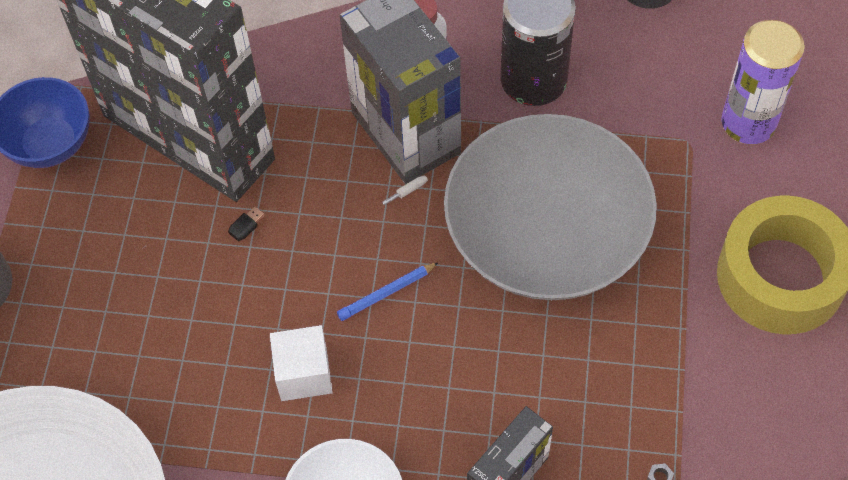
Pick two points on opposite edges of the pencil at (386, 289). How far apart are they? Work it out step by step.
Physical span ≈ 10.3 cm
Edge pixels: (338, 316), (435, 263)
Span in pixels = √((435 - 338)² + (316 - 263)²) = 111 px
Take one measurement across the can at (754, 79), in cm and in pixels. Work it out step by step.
Physical span ≈ 5.2 cm
Edge pixels: (734, 72), (788, 91)
Span in pixels = √((788 - 734)² + (91 - 72)²) = 57 px
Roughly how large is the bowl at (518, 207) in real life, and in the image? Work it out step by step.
Physical span ≈ 18.9 cm
Edge pixels: (444, 207), (655, 207)
Span in pixels = 655 - 444 = 211 px
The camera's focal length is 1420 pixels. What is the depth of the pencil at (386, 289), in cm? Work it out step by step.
Depth = focal length × physical span / span in pixels = 1420 × 10.3 / 111 = 131.8 cm
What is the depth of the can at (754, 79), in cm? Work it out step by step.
Depth = focal length × physical span / span in pixels = 1420 × 5.2 / 57 = 129.5 cm
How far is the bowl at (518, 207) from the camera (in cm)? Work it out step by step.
Depth = focal length × physical span / span in pixels = 1420 × 18.9 / 211 = 127.2 cm
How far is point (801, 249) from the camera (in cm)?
131.2
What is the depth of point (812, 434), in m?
1.227
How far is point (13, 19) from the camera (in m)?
1.723
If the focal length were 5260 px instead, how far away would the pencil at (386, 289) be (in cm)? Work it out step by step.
Depth = focal length × physical span / span in pixels = 5260 × 10.3 / 111 = 488.1 cm
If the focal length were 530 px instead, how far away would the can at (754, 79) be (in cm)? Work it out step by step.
Depth = focal length × physical span / span in pixels = 530 × 5.2 / 57 = 48.4 cm
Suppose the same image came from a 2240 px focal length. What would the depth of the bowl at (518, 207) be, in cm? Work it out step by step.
Depth = focal length × physical span / span in pixels = 2240 × 18.9 / 211 = 200.6 cm
